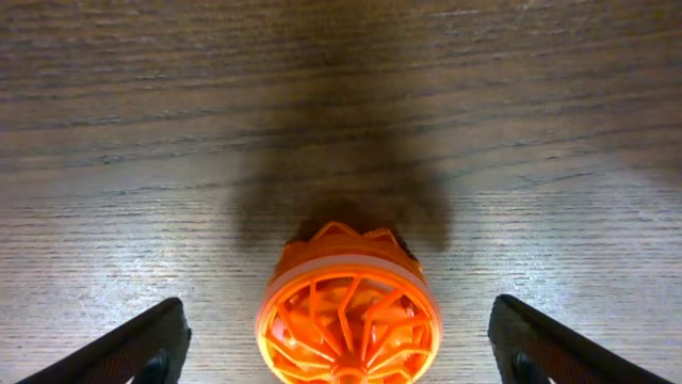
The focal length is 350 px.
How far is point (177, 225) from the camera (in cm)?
10.9
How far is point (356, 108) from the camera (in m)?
0.094
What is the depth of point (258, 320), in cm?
9.5
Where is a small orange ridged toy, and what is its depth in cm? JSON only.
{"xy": [348, 321], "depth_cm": 8.8}
